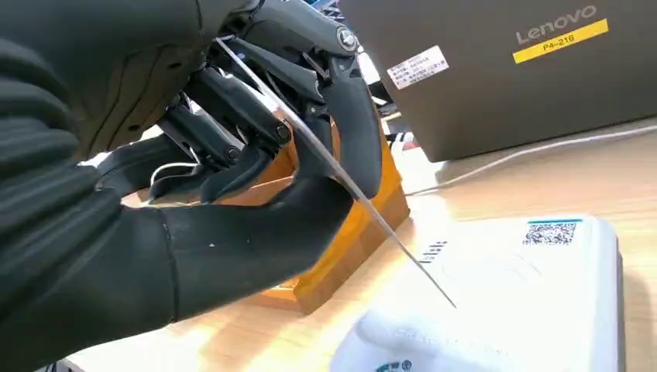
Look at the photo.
What's the camera's distance to point (383, 199)?
31.8 centimeters.

what is distance of point (362, 36) to the camera
37.1 centimeters.

Work out how far point (393, 251) is from the camera's viewpoint.
27.9 centimeters.

